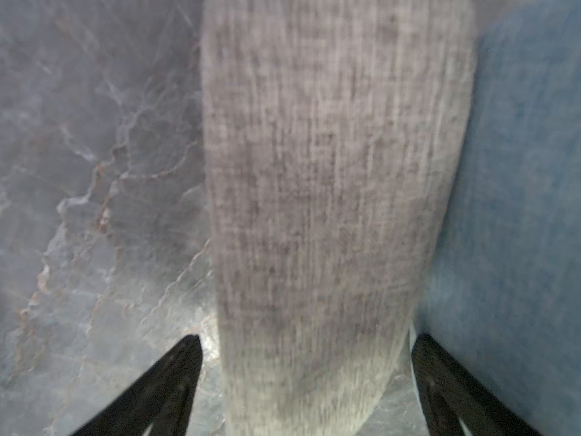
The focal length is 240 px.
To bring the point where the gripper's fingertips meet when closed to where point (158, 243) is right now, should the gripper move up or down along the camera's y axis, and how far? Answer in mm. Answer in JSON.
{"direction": "up", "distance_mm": 39}

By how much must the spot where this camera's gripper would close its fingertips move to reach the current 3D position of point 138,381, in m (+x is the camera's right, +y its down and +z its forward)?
(-0.051, -0.003, -0.019)

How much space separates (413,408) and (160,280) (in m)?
0.156

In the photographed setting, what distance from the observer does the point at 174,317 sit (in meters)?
0.112

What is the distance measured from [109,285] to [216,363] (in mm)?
59

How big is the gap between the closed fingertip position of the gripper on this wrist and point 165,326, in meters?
0.065

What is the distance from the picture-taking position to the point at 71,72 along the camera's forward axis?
2.99 inches

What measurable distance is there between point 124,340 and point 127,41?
0.370 feet

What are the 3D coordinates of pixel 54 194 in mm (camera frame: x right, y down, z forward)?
(-83, -8, 90)

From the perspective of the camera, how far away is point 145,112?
0.261ft

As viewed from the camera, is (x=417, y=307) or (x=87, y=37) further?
(x=417, y=307)

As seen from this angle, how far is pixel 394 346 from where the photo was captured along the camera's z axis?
10.9cm

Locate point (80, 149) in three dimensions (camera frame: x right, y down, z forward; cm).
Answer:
(-6.9, -2.1, 8.4)

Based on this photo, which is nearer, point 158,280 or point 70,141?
point 70,141

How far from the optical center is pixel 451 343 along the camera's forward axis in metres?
0.082

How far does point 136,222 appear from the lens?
0.094m

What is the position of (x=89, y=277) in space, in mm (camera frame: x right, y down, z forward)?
(-81, 22, 104)

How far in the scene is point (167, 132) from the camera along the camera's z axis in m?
0.082

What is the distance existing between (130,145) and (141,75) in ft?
0.068

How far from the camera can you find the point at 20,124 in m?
0.081

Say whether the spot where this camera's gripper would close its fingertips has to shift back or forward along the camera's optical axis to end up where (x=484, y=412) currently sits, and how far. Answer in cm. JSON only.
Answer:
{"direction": "back", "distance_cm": 3.8}

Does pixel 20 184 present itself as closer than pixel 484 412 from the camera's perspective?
No

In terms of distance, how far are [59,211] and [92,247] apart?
0.016m

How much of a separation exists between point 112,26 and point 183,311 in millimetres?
97

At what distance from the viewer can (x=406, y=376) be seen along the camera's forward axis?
13.1 cm
